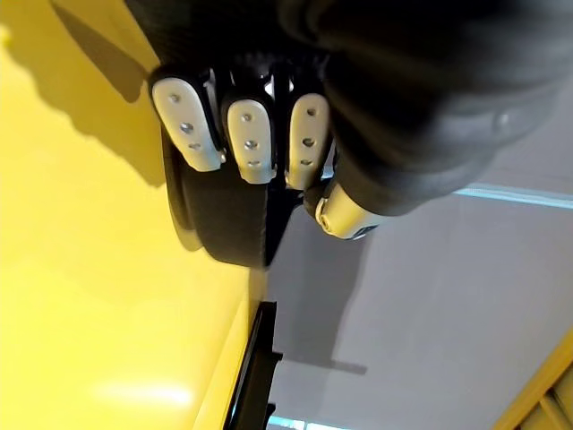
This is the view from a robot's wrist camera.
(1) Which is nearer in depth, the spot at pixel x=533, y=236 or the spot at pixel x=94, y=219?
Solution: the spot at pixel x=94, y=219
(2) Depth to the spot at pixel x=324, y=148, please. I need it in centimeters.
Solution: approximately 9.5 cm
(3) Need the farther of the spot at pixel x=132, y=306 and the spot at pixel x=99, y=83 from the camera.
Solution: the spot at pixel x=132, y=306
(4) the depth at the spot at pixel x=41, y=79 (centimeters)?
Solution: approximately 8.1 cm
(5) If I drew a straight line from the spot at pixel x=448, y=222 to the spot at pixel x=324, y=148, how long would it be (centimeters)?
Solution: approximately 77.0 cm
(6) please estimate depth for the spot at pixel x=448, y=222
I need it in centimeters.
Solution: approximately 74.6 cm
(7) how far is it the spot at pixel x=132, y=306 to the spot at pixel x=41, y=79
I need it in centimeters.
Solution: approximately 10.9 cm
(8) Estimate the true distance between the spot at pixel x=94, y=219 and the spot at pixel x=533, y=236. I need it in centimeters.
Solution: approximately 96.7 cm
